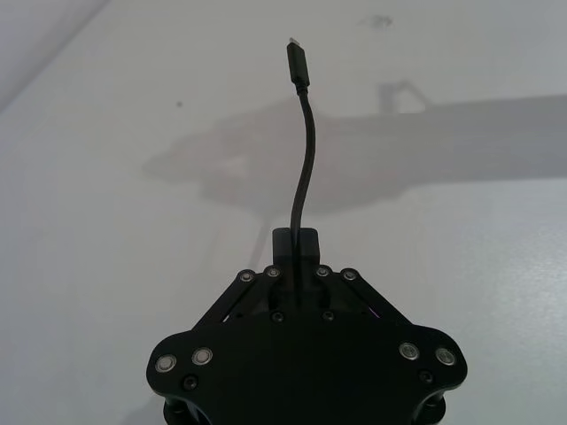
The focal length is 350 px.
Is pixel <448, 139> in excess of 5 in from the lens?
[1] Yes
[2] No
1
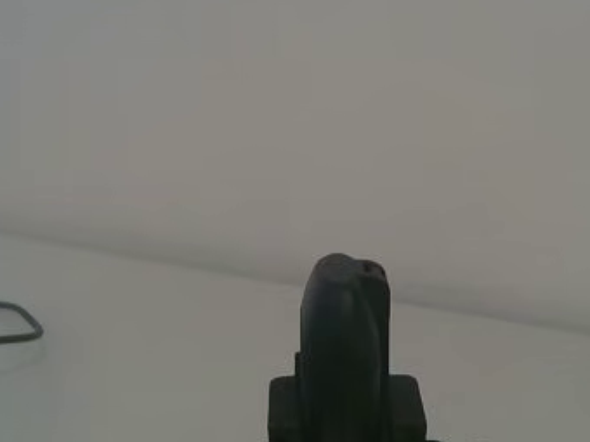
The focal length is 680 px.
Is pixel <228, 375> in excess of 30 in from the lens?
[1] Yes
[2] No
2
